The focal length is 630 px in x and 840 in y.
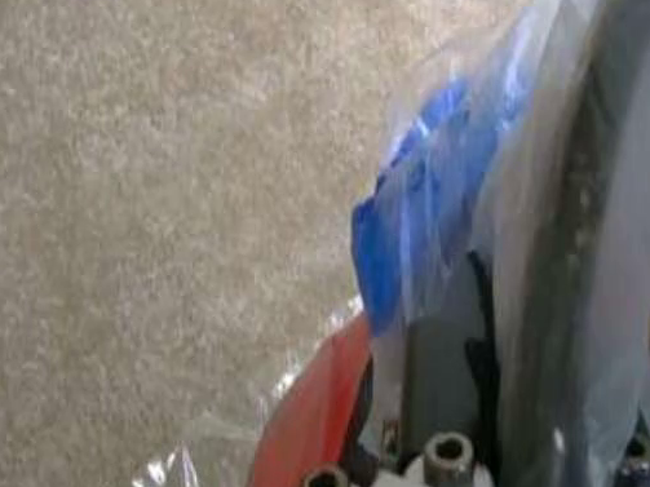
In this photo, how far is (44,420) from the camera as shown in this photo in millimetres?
410

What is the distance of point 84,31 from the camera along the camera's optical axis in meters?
0.527

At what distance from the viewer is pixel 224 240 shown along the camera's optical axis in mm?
506

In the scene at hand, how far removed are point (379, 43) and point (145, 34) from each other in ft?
0.765

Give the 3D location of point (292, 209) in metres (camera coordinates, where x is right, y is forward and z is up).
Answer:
(-0.024, 0.542, 0.021)

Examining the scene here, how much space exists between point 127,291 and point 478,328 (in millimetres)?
388

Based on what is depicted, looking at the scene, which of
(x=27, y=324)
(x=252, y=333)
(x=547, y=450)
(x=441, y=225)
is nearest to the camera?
(x=547, y=450)

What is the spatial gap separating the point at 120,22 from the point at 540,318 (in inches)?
20.16

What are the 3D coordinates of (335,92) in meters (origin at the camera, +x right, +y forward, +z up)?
(0.013, 0.615, 0.107)

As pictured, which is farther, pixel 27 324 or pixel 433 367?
pixel 27 324

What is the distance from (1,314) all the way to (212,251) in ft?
0.451

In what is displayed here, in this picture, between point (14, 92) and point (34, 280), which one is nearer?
point (34, 280)

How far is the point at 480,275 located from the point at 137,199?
1.341 ft

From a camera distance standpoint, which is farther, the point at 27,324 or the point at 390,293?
the point at 27,324

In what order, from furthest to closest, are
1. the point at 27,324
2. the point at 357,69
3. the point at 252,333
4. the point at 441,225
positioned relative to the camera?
1. the point at 357,69
2. the point at 252,333
3. the point at 27,324
4. the point at 441,225

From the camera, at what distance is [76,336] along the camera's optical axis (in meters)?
0.436

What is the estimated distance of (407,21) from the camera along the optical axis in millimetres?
700

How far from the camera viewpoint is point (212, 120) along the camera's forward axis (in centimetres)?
54.4

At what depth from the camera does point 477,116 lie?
0.136 meters

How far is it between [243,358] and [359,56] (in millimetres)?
284

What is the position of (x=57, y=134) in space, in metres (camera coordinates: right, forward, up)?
(-0.182, 0.486, 0.056)

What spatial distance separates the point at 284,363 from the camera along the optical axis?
19.11 inches

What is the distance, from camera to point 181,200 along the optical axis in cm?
50.4
